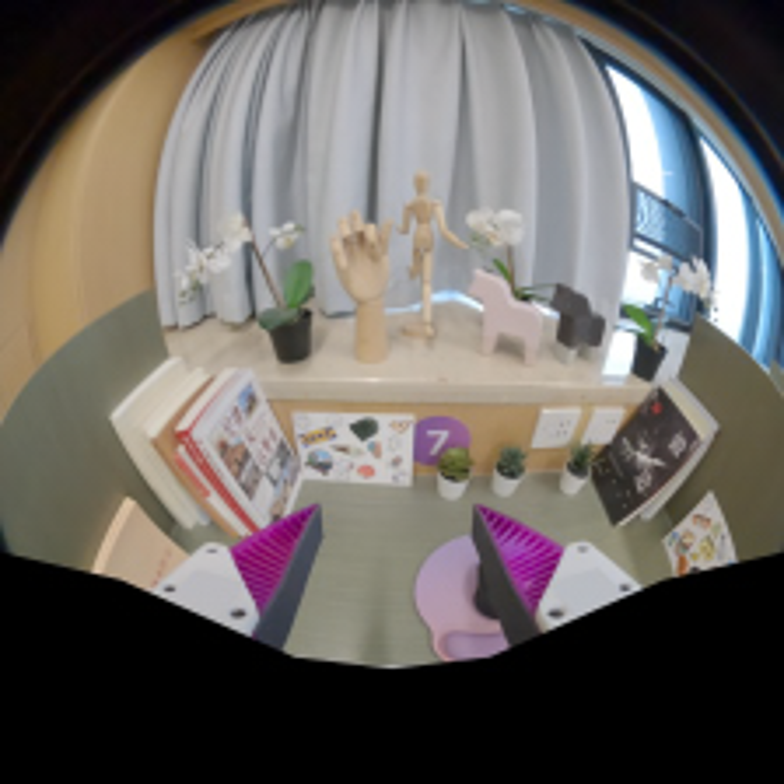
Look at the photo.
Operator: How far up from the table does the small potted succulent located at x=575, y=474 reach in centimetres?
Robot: 10.4 centimeters.
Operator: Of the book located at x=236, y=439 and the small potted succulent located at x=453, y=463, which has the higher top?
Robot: The book.
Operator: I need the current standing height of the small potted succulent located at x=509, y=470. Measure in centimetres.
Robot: 9.4 centimeters.
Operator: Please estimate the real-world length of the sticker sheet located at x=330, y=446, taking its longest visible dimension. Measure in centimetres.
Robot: 20.7 centimeters.
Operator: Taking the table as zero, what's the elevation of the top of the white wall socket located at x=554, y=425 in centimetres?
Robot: 16.0 centimeters.
